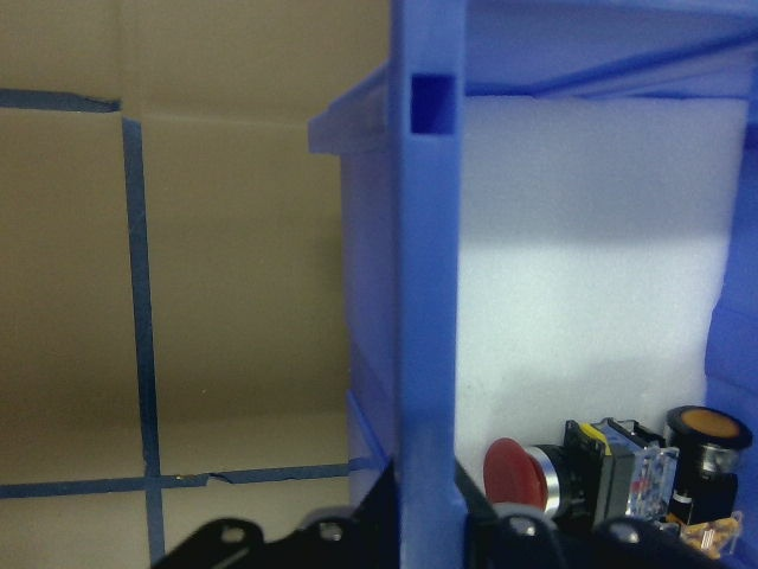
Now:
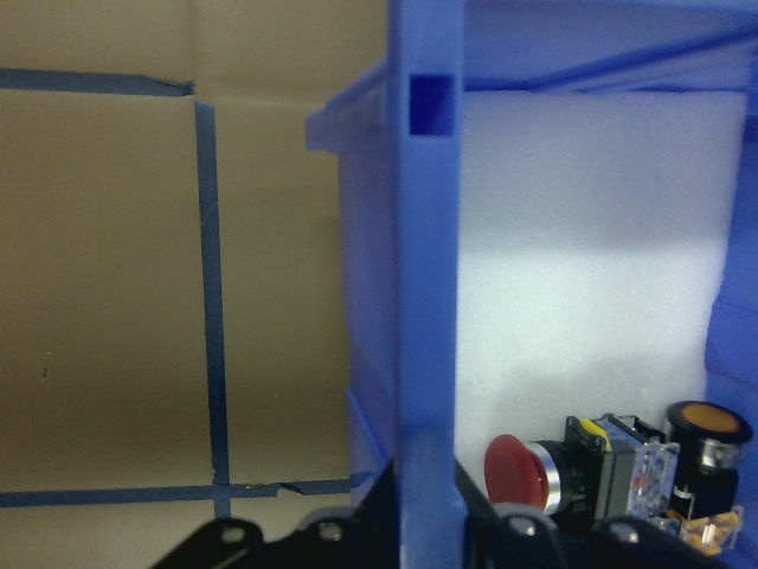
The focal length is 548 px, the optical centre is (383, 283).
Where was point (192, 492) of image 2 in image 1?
[124, 484]
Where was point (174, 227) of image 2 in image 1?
[103, 234]
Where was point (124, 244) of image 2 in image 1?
[54, 251]
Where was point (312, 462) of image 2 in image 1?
[239, 453]
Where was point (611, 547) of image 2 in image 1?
on the gripper
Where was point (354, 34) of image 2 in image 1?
[273, 58]
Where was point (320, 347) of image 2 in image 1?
[245, 347]
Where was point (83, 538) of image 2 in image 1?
[18, 530]
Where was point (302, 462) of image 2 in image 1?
[230, 454]
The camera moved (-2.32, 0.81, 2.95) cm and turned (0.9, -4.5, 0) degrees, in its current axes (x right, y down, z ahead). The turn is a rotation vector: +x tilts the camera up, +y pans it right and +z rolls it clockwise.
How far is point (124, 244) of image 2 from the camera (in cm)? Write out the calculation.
Match in image 1: (54, 251)
Lens distortion: small
Without the rotation = (54, 251) rotated by (-0.9, 4.5, 0) degrees = (110, 261)
Disparity in y = 261 - 244 = 17 px
Pixels from centre = 261 - 283 = -22 px
Depth = (focal length * move down - pixels from centre * move ahead) / disparity = (548 * 0.81 - (-22) * 2.95) / 17 = (443.88 - (-64.9)) / 17 = 508.78 / 17 = 29.9 cm
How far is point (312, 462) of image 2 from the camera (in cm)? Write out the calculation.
Match in image 1: (239, 453)
Lens distortion: small
Without the rotation = (239, 453) rotated by (-0.9, 4.5, 0) degrees = (284, 459)
Disparity in x = 284 - 312 = -28 px
Pixels from centre = 284 - 383 = -99 px
Depth = (focal length * move right - pixels from centre * move ahead) / disparity = (548 * (-2.32) - (-99) * 2.95) / (-28) = (-1271.36 - (-292.05)) / (-28) = -979.31 / (-28) = 35.0 cm
